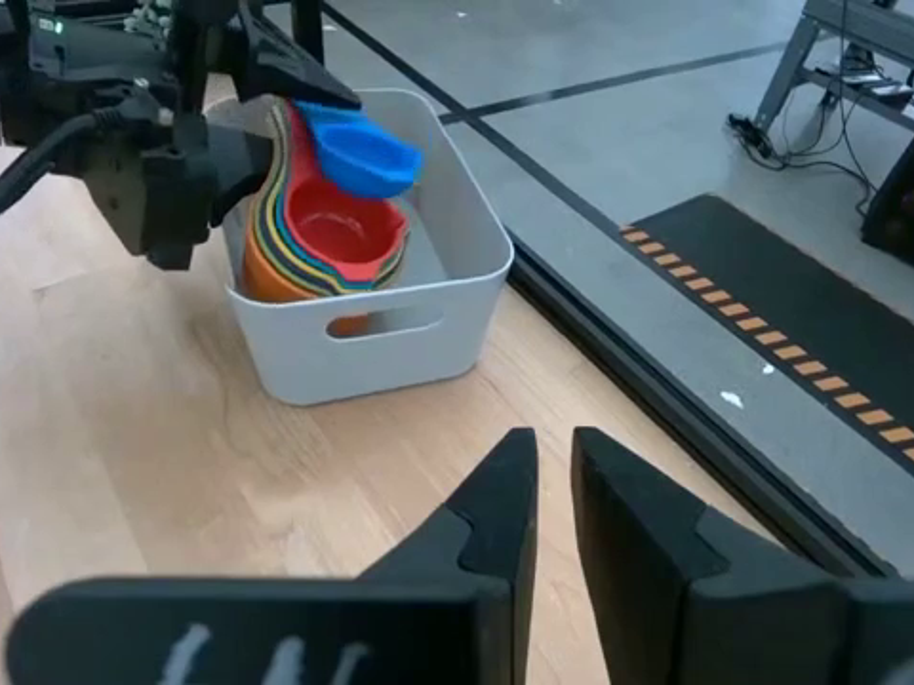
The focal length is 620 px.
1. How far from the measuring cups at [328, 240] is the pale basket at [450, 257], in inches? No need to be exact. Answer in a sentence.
Taking depth into account, the pale basket at [450, 257] and the measuring cups at [328, 240] are 4 in apart.
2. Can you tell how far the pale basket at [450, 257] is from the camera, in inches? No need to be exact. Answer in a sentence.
The pale basket at [450, 257] has a depth from the camera of 16 in.
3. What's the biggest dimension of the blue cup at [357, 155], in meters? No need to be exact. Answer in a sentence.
Tip to tip, the blue cup at [357, 155] measures about 0.06 m.
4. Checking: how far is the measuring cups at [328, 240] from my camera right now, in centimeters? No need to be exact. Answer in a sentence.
From where the picture was taken, the measuring cups at [328, 240] is about 32 cm away.
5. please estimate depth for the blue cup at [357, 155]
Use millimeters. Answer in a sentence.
In this image, the depth of the blue cup at [357, 155] is roughly 310 mm.
